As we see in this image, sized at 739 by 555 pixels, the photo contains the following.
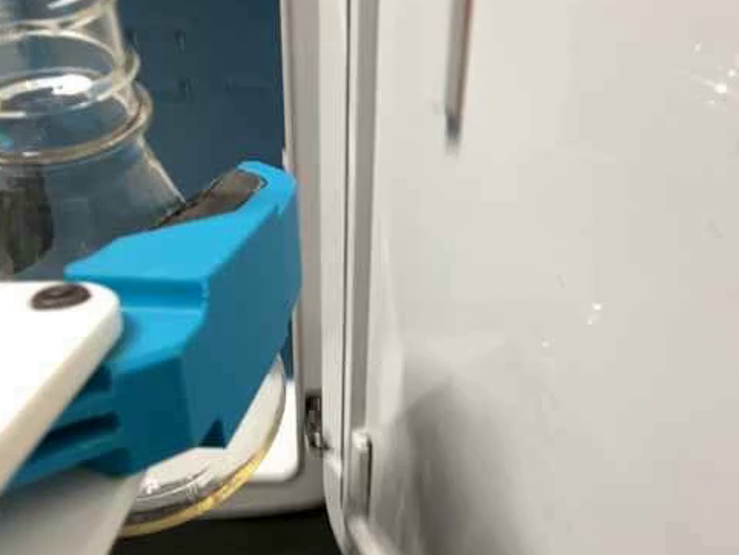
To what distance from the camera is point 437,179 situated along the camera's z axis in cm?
20.1

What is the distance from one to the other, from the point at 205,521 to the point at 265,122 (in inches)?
10.45

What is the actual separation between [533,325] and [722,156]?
0.216 feet

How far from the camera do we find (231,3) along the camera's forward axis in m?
0.444

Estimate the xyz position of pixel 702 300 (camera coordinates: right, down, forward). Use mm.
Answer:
(61, 4, 121)

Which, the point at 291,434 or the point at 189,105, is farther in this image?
the point at 189,105

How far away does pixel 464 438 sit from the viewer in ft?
0.682

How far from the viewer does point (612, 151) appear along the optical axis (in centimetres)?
13.7

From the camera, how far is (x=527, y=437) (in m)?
0.177

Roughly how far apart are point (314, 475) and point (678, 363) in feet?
0.815

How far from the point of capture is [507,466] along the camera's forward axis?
188 millimetres

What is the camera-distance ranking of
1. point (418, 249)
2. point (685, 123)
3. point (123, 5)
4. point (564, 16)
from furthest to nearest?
point (123, 5), point (418, 249), point (564, 16), point (685, 123)

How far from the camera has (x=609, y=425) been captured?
0.484 ft

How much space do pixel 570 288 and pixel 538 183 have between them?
2.6cm

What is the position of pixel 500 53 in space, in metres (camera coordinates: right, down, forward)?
(0.032, -0.054, 0.165)

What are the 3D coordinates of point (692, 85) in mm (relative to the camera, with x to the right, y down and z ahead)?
(57, -34, 118)

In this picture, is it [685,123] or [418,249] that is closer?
[685,123]

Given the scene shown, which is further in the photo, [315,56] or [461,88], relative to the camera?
[315,56]

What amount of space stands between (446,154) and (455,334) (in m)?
0.054

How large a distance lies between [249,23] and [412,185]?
0.933 feet

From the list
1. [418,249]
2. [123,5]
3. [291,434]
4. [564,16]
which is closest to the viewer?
[564,16]

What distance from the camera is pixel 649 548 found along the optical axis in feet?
0.466

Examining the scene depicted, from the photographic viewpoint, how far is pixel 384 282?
244mm
